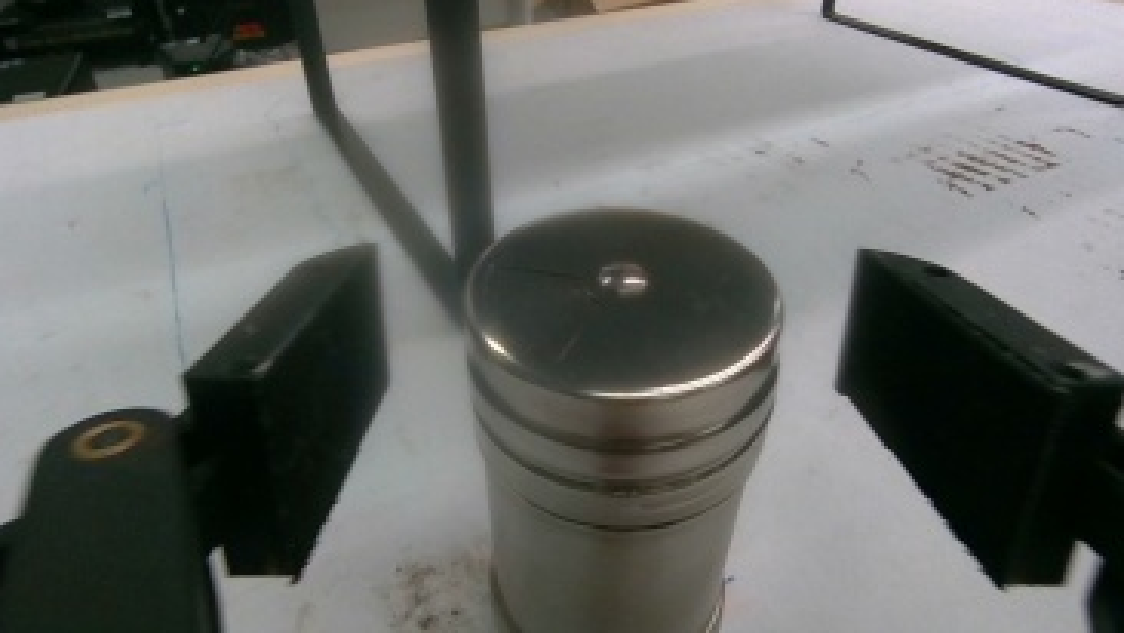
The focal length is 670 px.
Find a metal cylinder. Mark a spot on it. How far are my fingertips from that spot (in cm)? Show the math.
Where the fingertips would meet: pixel (604, 310), depth ≈ 11.4 cm
Metal cylinder: pixel (624, 302), depth ≈ 8.1 cm
Forward = object depth − fingertip depth = 8.1 − 11.4 = -3.3 cm
Right of the fingertips ≈ 0.0 cm
Down from the fingertips ≈ -0.3 cm
Total distance = √(forward² + right² + down²) = √((-3.3)² + 0.0² + (-0.3)²) = 3.3 cm
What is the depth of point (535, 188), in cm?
26.9
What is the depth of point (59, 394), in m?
0.181
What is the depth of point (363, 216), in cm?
25.4
